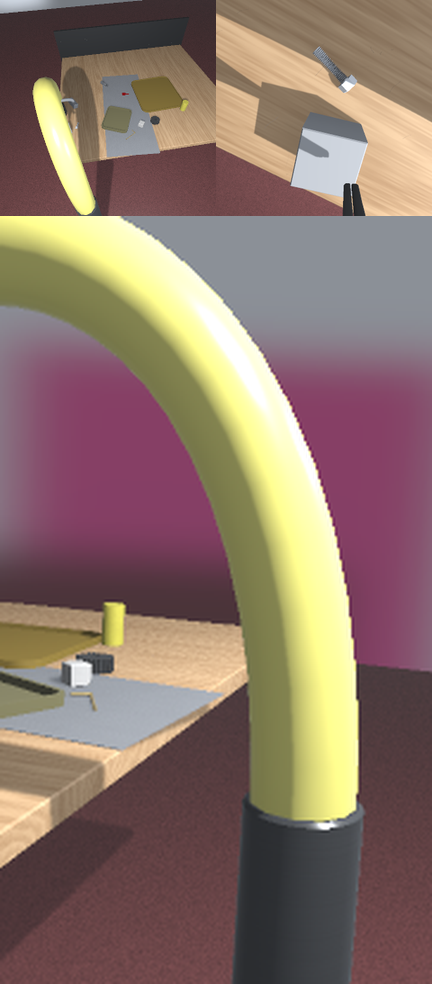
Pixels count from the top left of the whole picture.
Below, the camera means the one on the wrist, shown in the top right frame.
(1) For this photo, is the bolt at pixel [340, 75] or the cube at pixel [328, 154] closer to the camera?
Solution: the cube
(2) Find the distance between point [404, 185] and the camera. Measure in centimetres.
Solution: About 18.9 cm.
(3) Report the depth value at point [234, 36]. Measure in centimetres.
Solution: Somewhere near 17.0 cm.
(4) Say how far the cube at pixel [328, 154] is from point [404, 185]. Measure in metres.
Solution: Approximately 0.096 m.
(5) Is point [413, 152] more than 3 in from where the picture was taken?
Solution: Yes
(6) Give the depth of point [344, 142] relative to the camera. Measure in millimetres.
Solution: That's 137 mm.
